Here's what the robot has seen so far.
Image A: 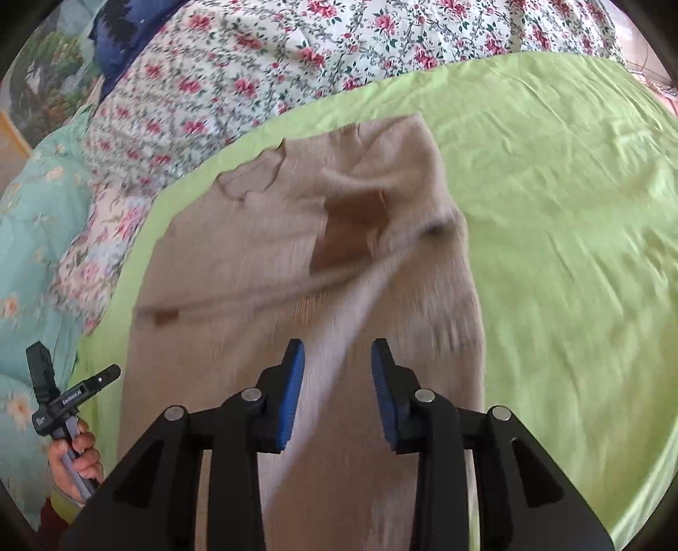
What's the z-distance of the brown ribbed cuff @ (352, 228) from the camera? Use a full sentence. The picture puts the brown ribbed cuff @ (352, 228) at a depth of 22.3cm.
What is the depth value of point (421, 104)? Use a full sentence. The distance from the camera to point (421, 104) comes out to 27.8cm.
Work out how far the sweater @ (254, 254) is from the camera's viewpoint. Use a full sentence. The camera sees the sweater @ (254, 254) at a depth of 27.6cm.
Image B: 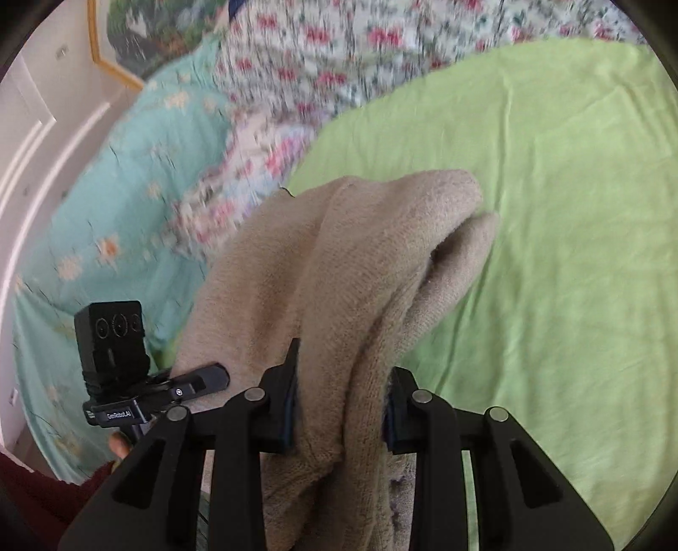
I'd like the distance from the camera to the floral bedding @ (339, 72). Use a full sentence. Looking through the camera, the floral bedding @ (339, 72) is about 35.8cm away.
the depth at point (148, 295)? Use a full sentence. From the viewpoint of this photo, point (148, 295) is 48.8cm away.
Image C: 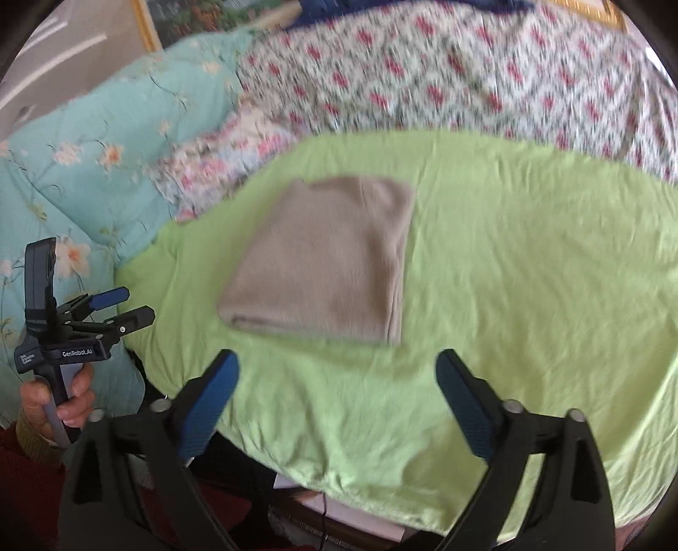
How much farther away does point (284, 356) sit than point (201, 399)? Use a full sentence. Relative to the camera, point (284, 356) is deeper than point (201, 399) by 20.8cm.
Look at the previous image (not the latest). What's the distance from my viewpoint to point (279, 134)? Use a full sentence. The distance from the camera to point (279, 134) comes out to 50.3cm.
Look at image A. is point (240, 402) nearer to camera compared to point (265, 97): yes
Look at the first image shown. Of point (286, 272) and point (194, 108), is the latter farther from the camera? yes
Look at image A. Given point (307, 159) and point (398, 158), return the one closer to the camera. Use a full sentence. Weighing point (307, 159) against point (398, 158) for camera distance, the nearer is point (398, 158).
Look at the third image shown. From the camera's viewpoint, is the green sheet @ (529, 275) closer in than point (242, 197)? yes
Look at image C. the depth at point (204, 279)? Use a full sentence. The estimated depth of point (204, 279) from the camera is 42.5cm.
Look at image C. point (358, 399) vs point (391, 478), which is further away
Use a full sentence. For point (358, 399) versus point (391, 478), the deeper object is point (358, 399).
